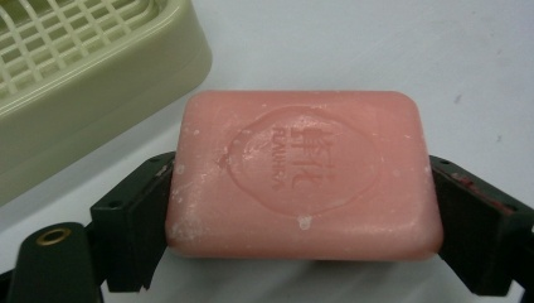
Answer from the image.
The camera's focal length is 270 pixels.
Going by the picture alone, is the pale green soap dish at (102, 58) up or down from the pink soap bar? One word.
up
Moving the pink soap bar horizontally to reach the pale green soap dish at (102, 58): right or left?
left
Is the pink soap bar slimmer than 10cm? Reply YES or NO.
YES
